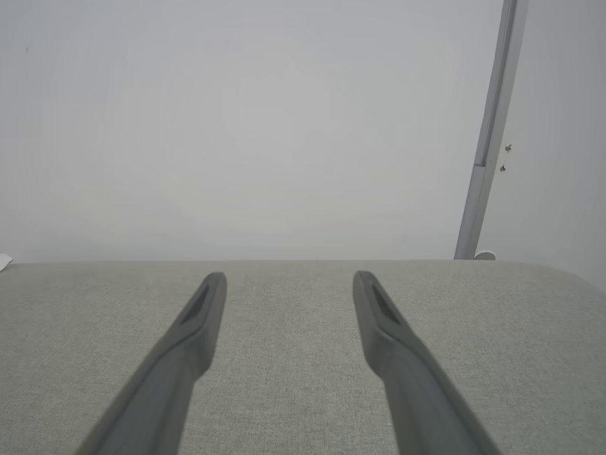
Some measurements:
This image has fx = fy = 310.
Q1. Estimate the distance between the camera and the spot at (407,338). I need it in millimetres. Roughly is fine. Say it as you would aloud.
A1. seventy-eight millimetres

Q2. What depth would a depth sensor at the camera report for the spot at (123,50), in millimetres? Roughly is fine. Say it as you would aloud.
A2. four hundred eighty-six millimetres

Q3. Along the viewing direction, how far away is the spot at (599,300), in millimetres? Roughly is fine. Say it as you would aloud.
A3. three hundred seventy-eight millimetres

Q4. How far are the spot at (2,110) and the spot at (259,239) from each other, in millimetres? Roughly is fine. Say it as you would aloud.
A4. five hundred thirty-nine millimetres

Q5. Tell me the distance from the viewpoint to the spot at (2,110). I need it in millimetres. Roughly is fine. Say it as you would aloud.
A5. five hundred twenty-seven millimetres

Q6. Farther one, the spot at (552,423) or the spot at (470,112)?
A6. the spot at (470,112)

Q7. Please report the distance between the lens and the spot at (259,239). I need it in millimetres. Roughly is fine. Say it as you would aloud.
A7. six hundred twenty-seven millimetres

